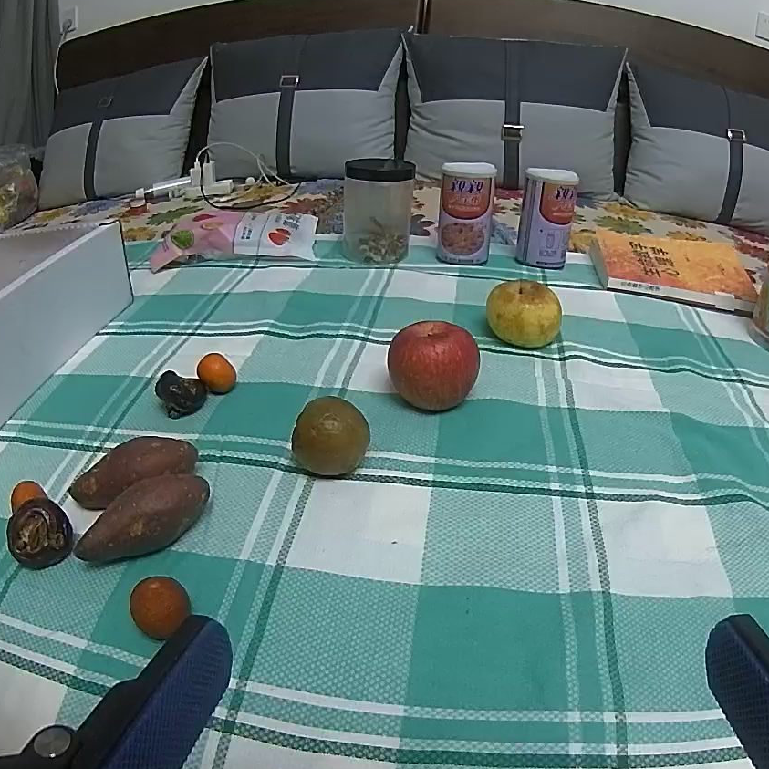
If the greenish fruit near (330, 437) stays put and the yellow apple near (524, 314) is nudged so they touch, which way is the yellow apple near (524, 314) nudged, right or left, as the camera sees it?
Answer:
left
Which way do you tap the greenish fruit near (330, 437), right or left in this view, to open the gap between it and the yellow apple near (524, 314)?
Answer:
left
